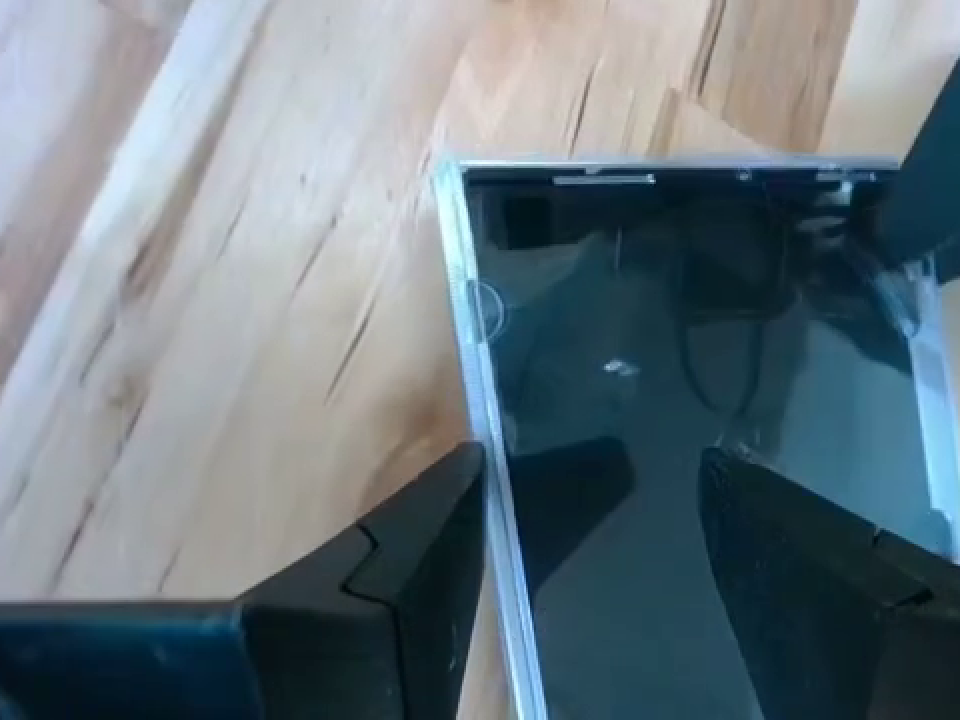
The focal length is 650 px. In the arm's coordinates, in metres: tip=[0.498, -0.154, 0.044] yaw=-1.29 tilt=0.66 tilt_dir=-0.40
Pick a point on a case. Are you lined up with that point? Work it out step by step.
Case: pixel (707, 381)
Where the gripper would land if lowered vertically: (505, 475)
Error right in the image ≈ 0.041 m
Error up in the image ≈ 0.022 m
Image right, in the arm's axes = (cos(yaw), sin(yaw)) = (cos(-1.29), sin(-1.29)) = (0.277, -0.961)
Image up, in the arm's axes = (-sin(yaw), cos(yaw)) = (0.961, 0.277)
Move = error right × image right + error up × image up = 0.041 × (0.277, -0.961) + 0.022 × (0.961, 0.277) = (0.032, -0.033) m
Goal = tip + move = (0.498, -0.154) + (0.032, -0.033) = (0.530, -0.187) m
Length of the move = √(0.032² + (-0.033)²) = 0.046 m
Lined up (within 0.02 m)? 0.046 ≥ 0.02, so no
